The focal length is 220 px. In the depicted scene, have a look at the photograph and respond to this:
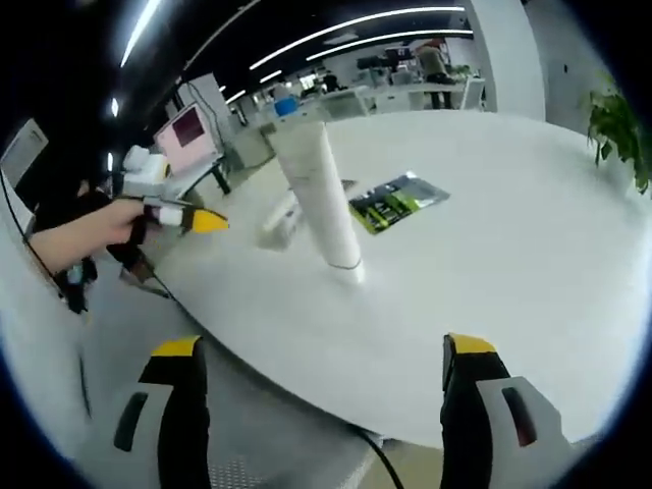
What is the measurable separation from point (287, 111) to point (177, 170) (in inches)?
100.49

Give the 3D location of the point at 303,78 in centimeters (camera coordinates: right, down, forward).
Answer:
(-51.7, -432.7, 438.3)

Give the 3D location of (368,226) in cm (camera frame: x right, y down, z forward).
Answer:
(7.0, -2.9, 33.0)

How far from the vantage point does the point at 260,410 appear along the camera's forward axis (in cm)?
17.8

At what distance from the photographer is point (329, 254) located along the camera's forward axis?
234mm

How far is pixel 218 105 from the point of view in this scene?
3609mm

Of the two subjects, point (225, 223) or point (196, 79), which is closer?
point (225, 223)

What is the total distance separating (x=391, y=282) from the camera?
24.4 centimetres

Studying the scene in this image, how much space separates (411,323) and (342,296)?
0.289 feet

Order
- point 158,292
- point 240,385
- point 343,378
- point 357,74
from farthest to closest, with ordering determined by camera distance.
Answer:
point 357,74, point 158,292, point 240,385, point 343,378

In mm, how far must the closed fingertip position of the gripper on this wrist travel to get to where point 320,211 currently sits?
110

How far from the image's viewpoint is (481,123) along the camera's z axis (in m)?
0.55

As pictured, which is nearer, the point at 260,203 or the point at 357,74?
the point at 260,203

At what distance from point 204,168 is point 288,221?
484mm

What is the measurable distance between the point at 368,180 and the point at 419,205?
0.501 feet

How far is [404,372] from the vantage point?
16.4cm

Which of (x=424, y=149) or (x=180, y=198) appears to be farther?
(x=180, y=198)

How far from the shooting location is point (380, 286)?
0.807 ft

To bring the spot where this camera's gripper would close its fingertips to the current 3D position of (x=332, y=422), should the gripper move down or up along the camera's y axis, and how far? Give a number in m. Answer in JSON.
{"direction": "down", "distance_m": 0.111}

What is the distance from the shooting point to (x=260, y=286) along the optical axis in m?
0.31

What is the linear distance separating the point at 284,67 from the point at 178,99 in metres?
5.38

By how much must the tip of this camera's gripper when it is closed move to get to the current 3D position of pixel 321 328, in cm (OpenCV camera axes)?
(-1.3, 3.8, 10.3)

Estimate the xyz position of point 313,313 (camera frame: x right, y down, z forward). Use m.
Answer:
(-0.012, 0.081, 0.249)

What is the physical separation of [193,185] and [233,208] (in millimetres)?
164

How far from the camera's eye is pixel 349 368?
0.609 feet

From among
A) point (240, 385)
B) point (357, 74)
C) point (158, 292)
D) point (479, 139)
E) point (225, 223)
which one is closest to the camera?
point (240, 385)

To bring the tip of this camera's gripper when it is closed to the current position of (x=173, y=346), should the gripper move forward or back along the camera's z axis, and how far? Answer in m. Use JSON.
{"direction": "back", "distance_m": 0.047}
